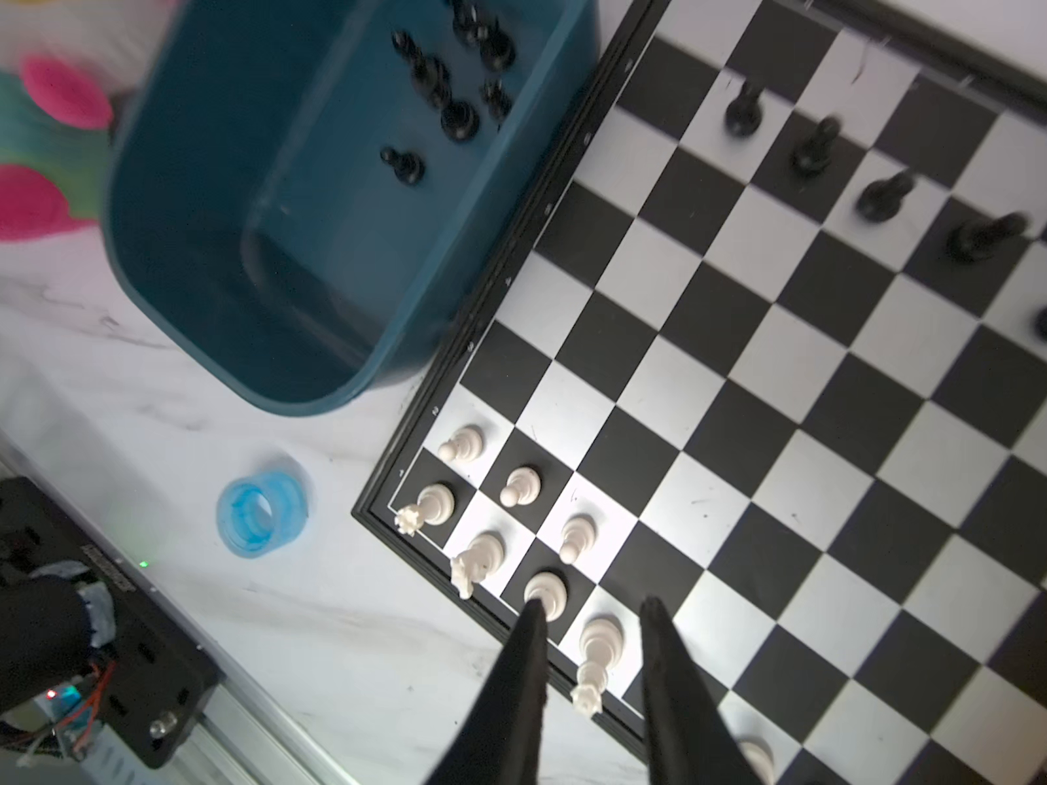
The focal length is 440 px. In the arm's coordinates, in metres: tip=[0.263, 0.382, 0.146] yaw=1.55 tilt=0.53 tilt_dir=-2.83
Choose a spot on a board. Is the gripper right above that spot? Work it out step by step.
Board: at (917, 519)
Going straight down, the gripper lands at: (629, 496)
Offset right in the image ≈ 0.119 m
Offset up in the image ≈ -0.005 m
Image right, in the arm's axes = (cos(yaw), sin(yaw)) = (cos(1.55), sin(1.55)) = (0.021, 1.000)
Image up, in the arm's axes = (-sin(yaw), cos(yaw)) = (-1.000, 0.021)
Move = offset right * image right + offset up * image up = 0.119 * (0.021, 1.000) + (-0.005) * (-1.000, 0.021) = (0.007, 0.119) m
New position = tip + move = (0.263, 0.382) + (0.007, 0.119) = (0.270, 0.501) m
Length of the move = sqrt(0.007^2 + 0.119^2) = 0.119 m
Lined up (within 0.02 m)? 0.119 >= 0.02, so no
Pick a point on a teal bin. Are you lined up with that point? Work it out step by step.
Teal bin: at (301, 268)
Going straight down, the gripper lands at: (629, 496)
Offset right in the image ≈ -0.190 m
Offset up in the image ≈ 0.112 m
Image right, in the arm's axes = (cos(yaw), sin(yaw)) = (cos(1.55), sin(1.55)) = (0.021, 1.000)
Image up, in the arm's axes = (-sin(yaw), cos(yaw)) = (-1.000, 0.021)
Move = offset right * image right + offset up * image up = -0.190 * (0.021, 1.000) + 0.112 * (-1.000, 0.021) = (-0.116, -0.188) m
New position = tip + move = (0.263, 0.382) + (-0.116, -0.188) = (0.147, 0.194) m
Length of the move = sqrt((-0.116)^2 + (-0.188)^2) = 0.221 m
Lined up (within 0.02 m)? 0.221 >= 0.02, so no
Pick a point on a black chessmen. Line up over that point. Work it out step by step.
Black chessmen: at (877, 205)
Going straight down, the gripper lands at: (629, 496)
Offset right in the image ≈ 0.104 m
Offset up in the image ≈ 0.116 m
Image right, in the arm's axes = (cos(yaw), sin(yaw)) = (cos(1.55), sin(1.55)) = (0.021, 1.000)
Image up, in the arm's axes = (-sin(yaw), cos(yaw)) = (-1.000, 0.021)
Move = offset right * image right + offset up * image up = 0.104 * (0.021, 1.000) + 0.116 * (-1.000, 0.021) = (-0.114, 0.106) m
New position = tip + move = (0.263, 0.382) + (-0.114, 0.106) = (0.149, 0.488) m
Length of the move = sqrt((-0.114)^2 + 0.106^2) = 0.156 m
Lined up before moving (within 0.02 m)? 0.156 >= 0.02, so no
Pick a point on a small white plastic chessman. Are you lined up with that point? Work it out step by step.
Small white plastic chessman: at (603, 636)
Going straight down, the gripper lands at: (629, 496)
Offset right in the image ≈ -0.012 m
Offset up in the image ≈ -0.057 m
Image right, in the arm's axes = (cos(yaw), sin(yaw)) = (cos(1.55), sin(1.55)) = (0.021, 1.000)
Image up, in the arm's axes = (-sin(yaw), cos(yaw)) = (-1.000, 0.021)
Move = offset right * image right + offset up * image up = -0.012 * (0.021, 1.000) + (-0.057) * (-1.000, 0.021) = (0.057, -0.013) m
New position = tip + move = (0.263, 0.382) + (0.057, -0.013) = (0.320, 0.369) m
Length of the move = sqrt(0.057^2 + (-0.013)^2) = 0.058 m
Lined up (within 0.02 m)? 0.058 >= 0.02, so no
